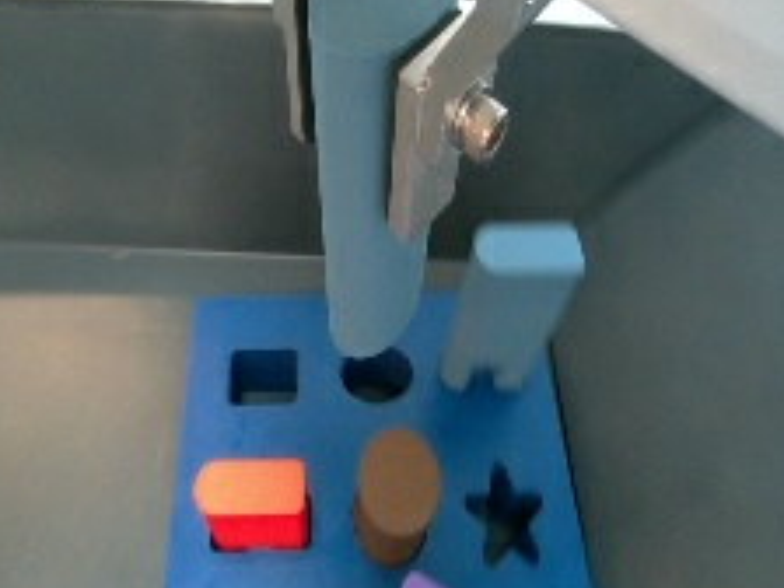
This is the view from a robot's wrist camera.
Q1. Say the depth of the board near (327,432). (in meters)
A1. Around 0.328 m.

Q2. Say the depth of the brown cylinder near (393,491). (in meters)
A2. Around 0.264 m.

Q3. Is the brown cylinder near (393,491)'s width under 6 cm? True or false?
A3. true

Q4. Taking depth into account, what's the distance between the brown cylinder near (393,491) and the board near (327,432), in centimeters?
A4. Just about 7.3 cm.

